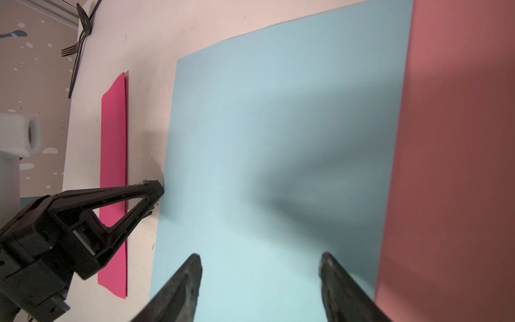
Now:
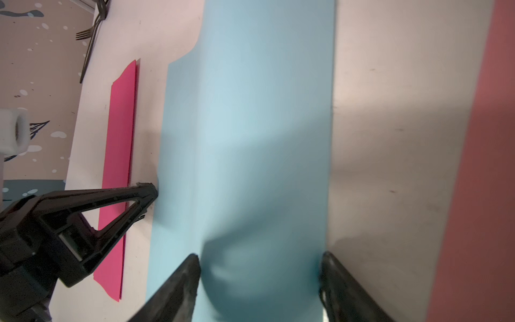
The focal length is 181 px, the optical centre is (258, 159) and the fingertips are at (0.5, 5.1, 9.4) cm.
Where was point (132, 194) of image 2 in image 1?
[138, 191]
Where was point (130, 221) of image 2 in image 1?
[138, 217]
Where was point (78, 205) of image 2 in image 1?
[89, 203]
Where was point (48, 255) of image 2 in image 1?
[64, 249]
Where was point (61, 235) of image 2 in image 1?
[75, 231]
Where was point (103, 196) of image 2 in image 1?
[111, 194]
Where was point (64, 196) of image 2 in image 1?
[75, 195]
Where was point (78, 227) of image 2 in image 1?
[90, 223]
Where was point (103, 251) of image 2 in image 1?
[114, 245]
